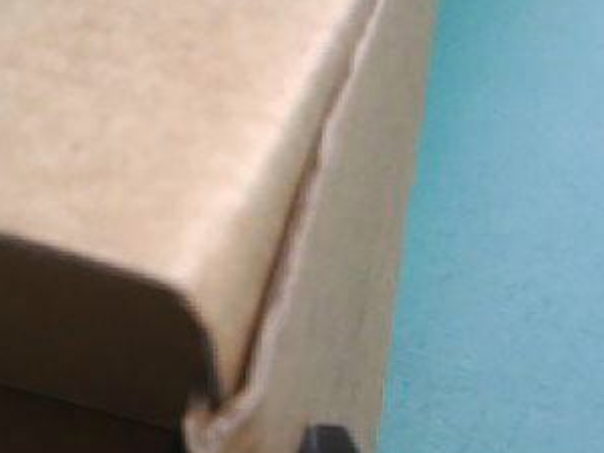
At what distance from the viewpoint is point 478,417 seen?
286mm

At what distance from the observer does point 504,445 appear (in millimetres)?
280

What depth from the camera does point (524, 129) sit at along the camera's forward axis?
370 mm

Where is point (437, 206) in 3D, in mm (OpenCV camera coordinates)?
(46, -7, 343)

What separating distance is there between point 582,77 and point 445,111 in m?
0.058

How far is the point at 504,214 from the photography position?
0.338m

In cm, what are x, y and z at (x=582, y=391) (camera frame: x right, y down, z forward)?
(8.1, 4.8, 29.2)

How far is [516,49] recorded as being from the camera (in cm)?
40.4

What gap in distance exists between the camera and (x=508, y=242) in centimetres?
33.0

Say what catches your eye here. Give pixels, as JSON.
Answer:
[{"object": "cover", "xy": [31, 21]}]

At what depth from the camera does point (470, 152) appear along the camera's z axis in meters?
0.362

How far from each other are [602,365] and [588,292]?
27mm

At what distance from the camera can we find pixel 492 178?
351mm
